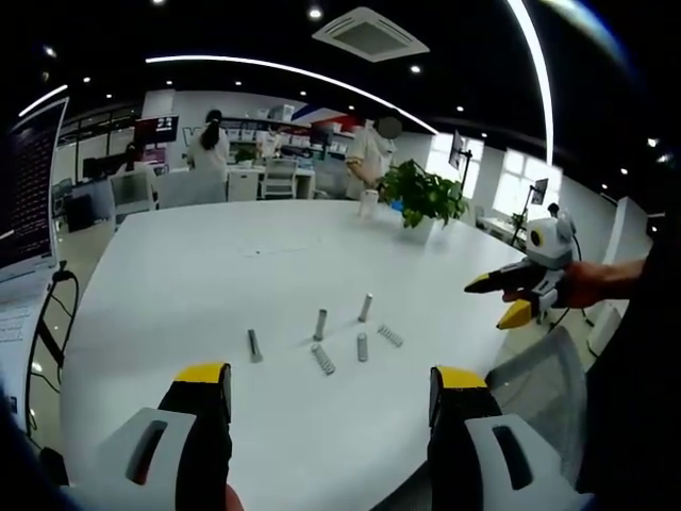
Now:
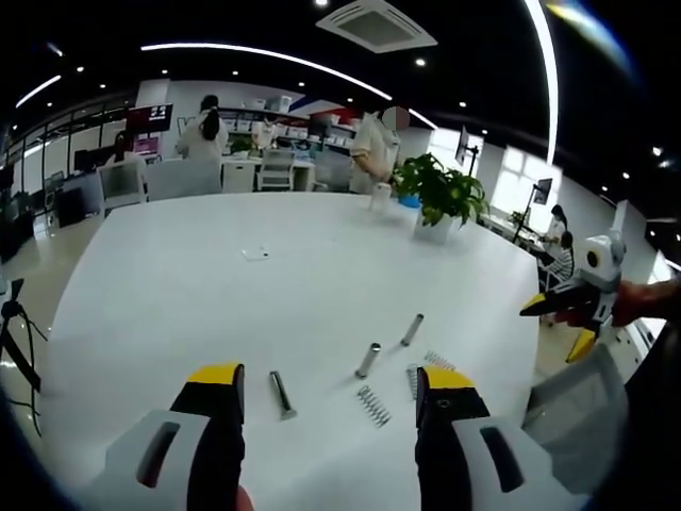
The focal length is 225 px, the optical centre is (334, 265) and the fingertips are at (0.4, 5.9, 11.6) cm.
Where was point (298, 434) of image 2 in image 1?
[262, 374]
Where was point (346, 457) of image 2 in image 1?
[296, 394]
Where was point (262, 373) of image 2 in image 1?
[243, 332]
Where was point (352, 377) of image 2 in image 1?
[311, 339]
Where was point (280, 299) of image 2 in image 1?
[267, 286]
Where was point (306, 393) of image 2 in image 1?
[275, 348]
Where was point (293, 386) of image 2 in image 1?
[264, 341]
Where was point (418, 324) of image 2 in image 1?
[369, 304]
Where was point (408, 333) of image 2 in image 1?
[362, 311]
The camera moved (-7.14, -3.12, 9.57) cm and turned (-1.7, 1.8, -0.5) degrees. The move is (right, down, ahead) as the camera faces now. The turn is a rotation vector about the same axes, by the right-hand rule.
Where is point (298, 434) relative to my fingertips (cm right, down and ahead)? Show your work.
In image 1: (262, 374)
Lens distortion: too large to triangulate
Depth by eye ≈ 17.8 cm
Right of the camera ≈ -3.7 cm
Down from the camera ≈ 17.1 cm
Offset = (right, down, depth) - fingertips = (-3.7, 17.1, 17.8) - (0.4, 5.9, 11.6) = (-4.1, 11.2, 6.2) cm
Between the fingers? no
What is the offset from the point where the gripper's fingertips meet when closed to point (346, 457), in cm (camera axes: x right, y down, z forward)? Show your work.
In image 1: (296, 394)
Lens distortion: too large to triangulate
Depth by eye ≈ 16.3 cm
Right of the camera ≈ 1.2 cm
Down from the camera ≈ 19.0 cm
Offset = (right, down, depth) - fingertips = (1.2, 19.0, 16.3) - (0.4, 5.9, 11.6) = (0.8, 13.1, 4.7) cm
Between the fingers? no
